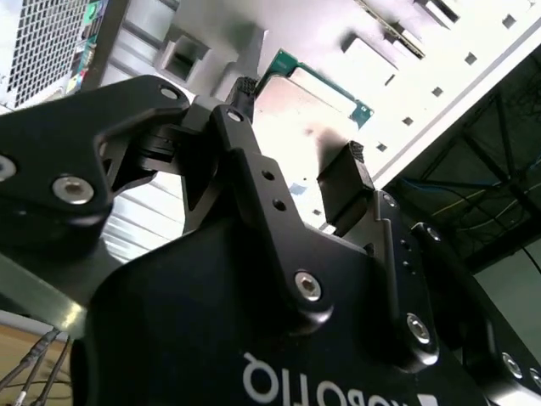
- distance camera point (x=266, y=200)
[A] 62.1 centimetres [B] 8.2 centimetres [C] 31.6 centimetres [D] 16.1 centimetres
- [B]
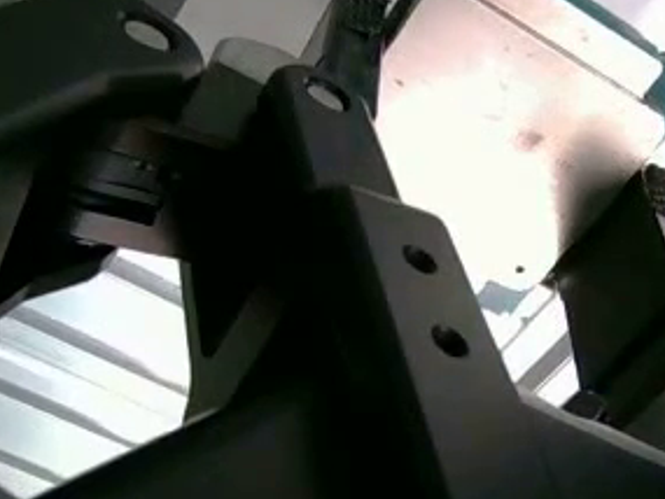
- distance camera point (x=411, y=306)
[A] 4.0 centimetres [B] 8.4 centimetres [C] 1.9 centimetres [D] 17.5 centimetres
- [B]
